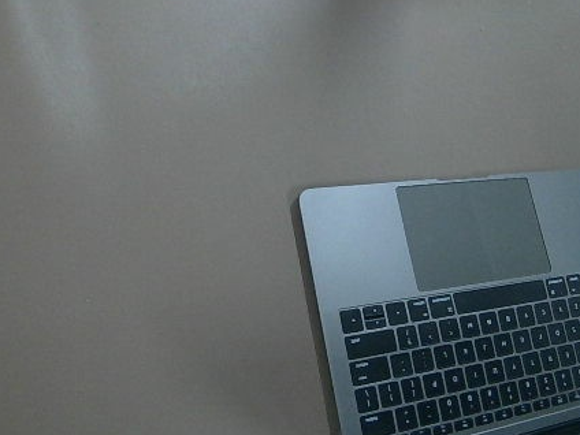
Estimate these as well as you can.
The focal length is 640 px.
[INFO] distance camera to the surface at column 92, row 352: 394 mm
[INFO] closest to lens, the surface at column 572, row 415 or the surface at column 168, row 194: The surface at column 168, row 194
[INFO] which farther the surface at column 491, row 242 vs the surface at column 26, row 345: The surface at column 491, row 242
